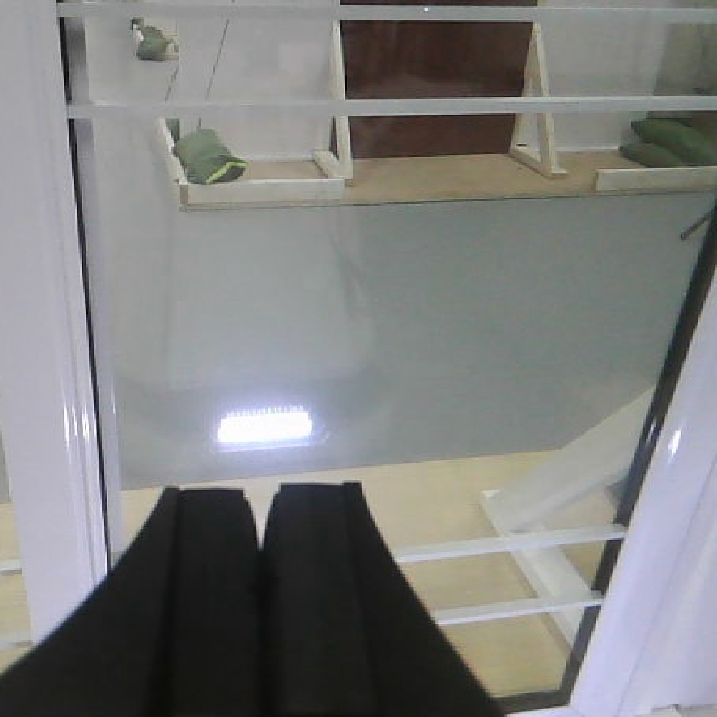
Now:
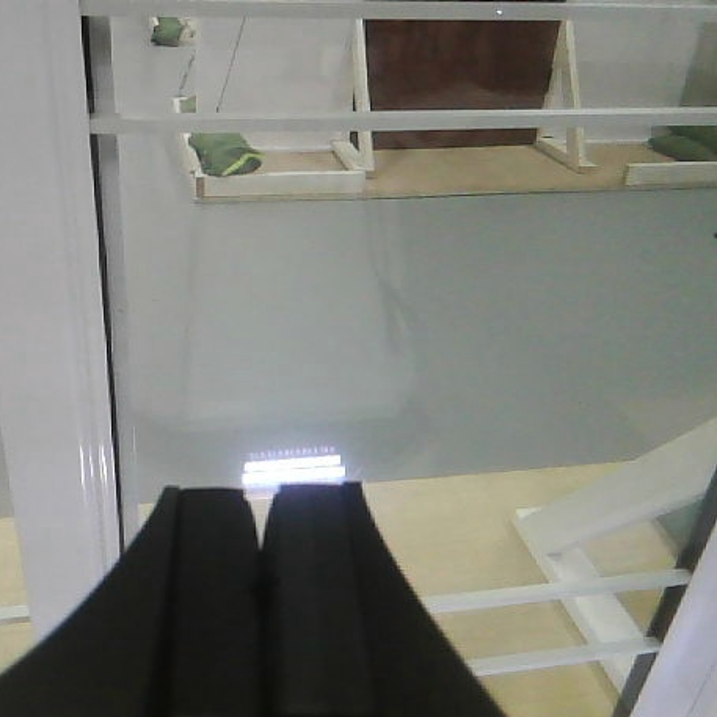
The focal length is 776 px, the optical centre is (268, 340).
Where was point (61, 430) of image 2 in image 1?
[51, 411]
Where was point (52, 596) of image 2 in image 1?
[43, 573]
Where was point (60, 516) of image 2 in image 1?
[50, 494]
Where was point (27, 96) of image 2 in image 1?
[18, 99]
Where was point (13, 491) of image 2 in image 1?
[6, 470]
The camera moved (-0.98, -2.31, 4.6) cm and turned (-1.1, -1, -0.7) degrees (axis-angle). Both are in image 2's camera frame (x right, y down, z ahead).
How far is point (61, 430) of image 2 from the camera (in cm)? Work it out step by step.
Same point in image 1: (51, 411)
Lens distortion: small
Without the rotation = (51, 411) rotated by (1.1, 1, 0.7) degrees = (65, 393)
Parallax in y = 393 - 430 = -37 px
Pixels from centre = 393 - 340 = 53 px
Depth = (focal length * move down - pixels from centre * move ahead) / parallax = (776 * (-2.31) - 53 * 4.6) / (-37) = (-1792.56 - 243.8) / (-37) = -2036.36 / (-37) = 55.0 cm
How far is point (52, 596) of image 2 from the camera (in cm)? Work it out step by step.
Same point in image 1: (43, 573)
Lens distortion: small
Without the rotation = (43, 573) rotated by (1.1, 1, 0.7) degrees = (56, 553)
Parallax in y = 553 - 596 = -43 px
Pixels from centre = 553 - 340 = 213 px
Depth = (focal length * move down - pixels from centre * move ahead) / parallax = (776 * (-2.31) - 213 * 4.6) / (-43) = (-1792.56 - 979.8) / (-43) = -2772.36 / (-43) = 64.5 cm
